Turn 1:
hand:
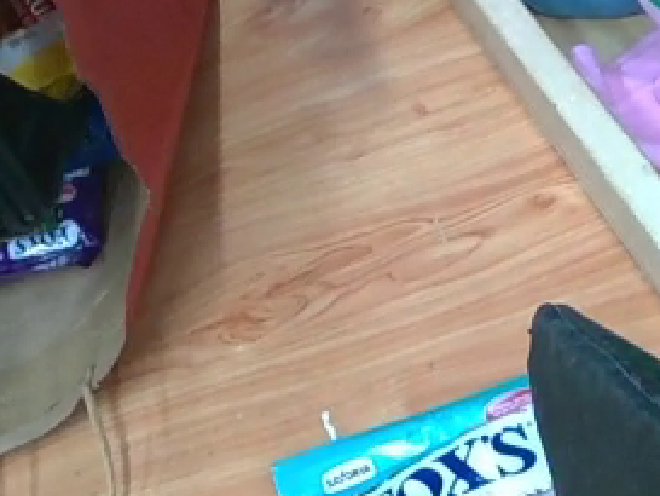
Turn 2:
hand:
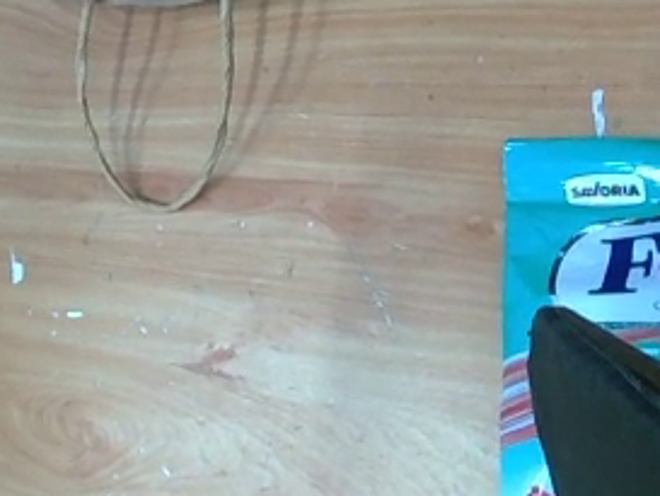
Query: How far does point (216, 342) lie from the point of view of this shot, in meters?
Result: Point (216, 342) sits about 0.347m away.
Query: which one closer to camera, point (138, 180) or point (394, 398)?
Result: That's point (394, 398).
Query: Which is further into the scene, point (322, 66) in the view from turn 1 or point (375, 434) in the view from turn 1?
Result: Probably point (322, 66) in the view from turn 1.
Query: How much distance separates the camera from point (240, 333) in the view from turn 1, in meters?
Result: It's 0.443m away.
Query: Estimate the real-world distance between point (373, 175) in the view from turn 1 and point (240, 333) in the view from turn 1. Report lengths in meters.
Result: I'd say 0.099m.
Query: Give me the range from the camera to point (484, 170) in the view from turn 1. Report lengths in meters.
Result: Depth: 0.433m.
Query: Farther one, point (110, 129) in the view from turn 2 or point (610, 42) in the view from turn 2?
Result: It's point (110, 129) in the view from turn 2.
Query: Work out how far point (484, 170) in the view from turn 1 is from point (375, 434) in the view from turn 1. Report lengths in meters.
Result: ~0.131m
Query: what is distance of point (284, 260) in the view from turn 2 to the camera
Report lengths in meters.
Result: It's roughly 0.338m from the lens.
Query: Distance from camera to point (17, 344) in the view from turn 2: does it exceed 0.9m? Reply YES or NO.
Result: NO
